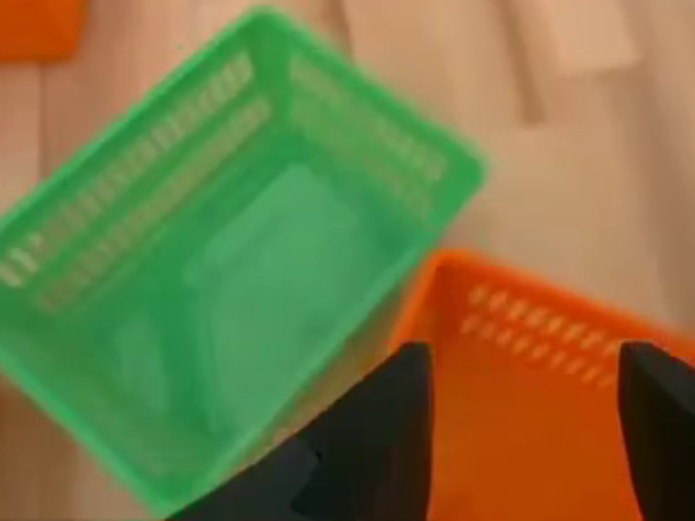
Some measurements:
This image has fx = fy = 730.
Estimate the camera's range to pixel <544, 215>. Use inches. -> 12 in
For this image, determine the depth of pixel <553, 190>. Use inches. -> 12 in
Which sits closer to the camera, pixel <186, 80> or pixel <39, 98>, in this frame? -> pixel <186, 80>
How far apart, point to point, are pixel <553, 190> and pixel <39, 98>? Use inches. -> 9 in
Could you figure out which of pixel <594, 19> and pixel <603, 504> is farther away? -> pixel <594, 19>
